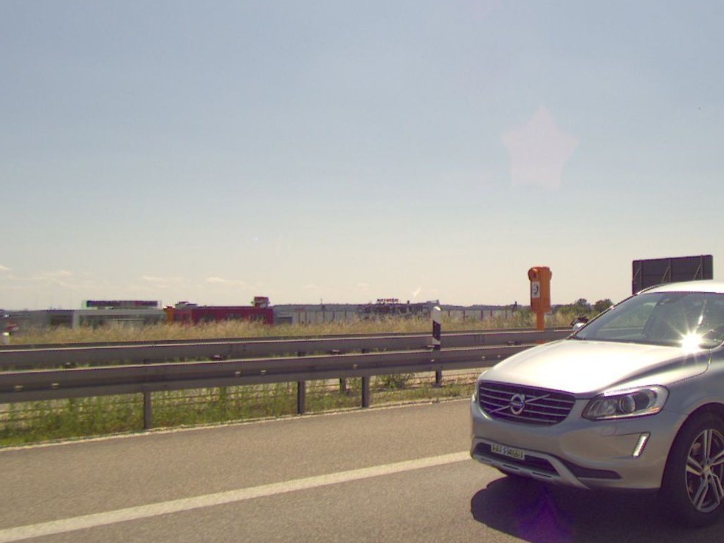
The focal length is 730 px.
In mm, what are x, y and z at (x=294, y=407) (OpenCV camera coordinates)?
(-909, 1840, 10508)

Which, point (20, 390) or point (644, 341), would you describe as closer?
point (644, 341)

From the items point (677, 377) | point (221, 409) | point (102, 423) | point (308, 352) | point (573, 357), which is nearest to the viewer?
point (677, 377)

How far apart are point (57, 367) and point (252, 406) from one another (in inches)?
96.4

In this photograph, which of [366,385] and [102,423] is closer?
[102,423]

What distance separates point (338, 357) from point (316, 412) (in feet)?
2.60

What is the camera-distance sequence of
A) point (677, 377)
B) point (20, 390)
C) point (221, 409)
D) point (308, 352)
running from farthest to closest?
point (308, 352) > point (221, 409) > point (20, 390) > point (677, 377)

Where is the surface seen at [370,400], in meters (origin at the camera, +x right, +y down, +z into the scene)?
(0.16, 1.81, 10.69)

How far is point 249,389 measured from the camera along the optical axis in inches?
411

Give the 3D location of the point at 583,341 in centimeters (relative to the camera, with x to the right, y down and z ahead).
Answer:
(183, 55, 583)

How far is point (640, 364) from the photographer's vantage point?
16.0 feet

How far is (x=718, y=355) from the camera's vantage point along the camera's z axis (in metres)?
4.86

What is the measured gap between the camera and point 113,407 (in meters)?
9.80

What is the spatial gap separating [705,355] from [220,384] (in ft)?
20.2

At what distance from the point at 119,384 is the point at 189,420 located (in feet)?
4.13

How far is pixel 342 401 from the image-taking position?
1151 centimetres

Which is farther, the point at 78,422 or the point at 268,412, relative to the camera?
the point at 268,412

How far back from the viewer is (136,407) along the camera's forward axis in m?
9.69

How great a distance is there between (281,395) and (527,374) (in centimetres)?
590

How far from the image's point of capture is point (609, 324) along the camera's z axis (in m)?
6.54

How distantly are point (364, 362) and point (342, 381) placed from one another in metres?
1.19

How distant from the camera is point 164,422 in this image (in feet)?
31.8

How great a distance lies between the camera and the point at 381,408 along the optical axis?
964 centimetres
